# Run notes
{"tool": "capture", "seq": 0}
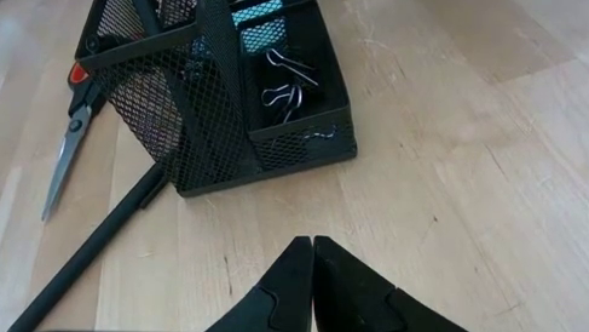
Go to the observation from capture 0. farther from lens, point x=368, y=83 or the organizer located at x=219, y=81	Point x=368, y=83.
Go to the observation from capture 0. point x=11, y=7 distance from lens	49 cm.
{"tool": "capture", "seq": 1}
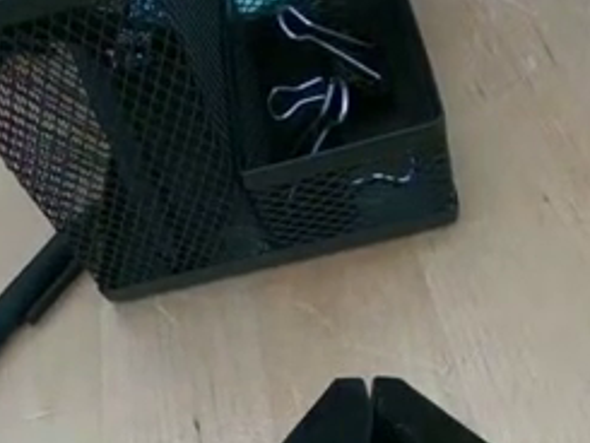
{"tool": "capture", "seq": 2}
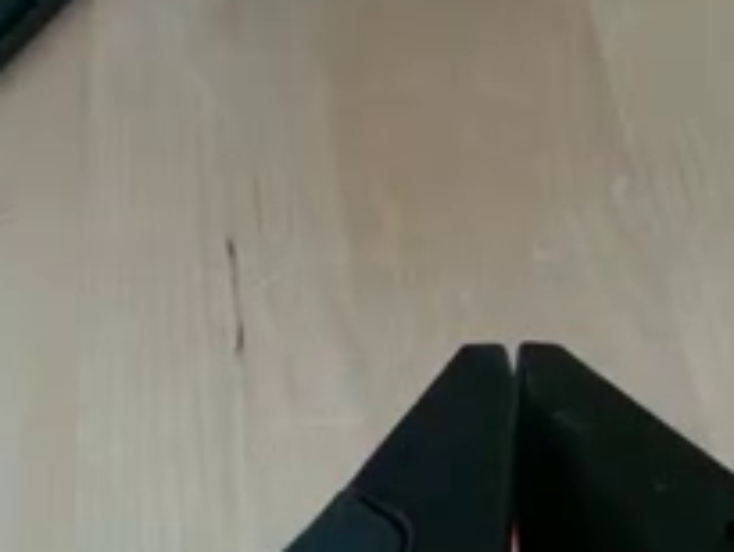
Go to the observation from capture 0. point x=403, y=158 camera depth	21 cm.
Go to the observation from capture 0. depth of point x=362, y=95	24 cm.
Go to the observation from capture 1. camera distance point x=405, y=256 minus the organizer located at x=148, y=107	3 cm.
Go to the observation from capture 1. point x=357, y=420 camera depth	9 cm.
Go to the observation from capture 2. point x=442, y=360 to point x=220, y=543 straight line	4 cm.
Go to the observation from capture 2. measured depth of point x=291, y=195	19 cm.
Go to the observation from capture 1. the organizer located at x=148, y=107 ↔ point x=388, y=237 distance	7 cm.
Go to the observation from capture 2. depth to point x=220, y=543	17 cm.
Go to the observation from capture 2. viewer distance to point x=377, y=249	18 cm.
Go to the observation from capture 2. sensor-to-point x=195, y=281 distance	19 cm.
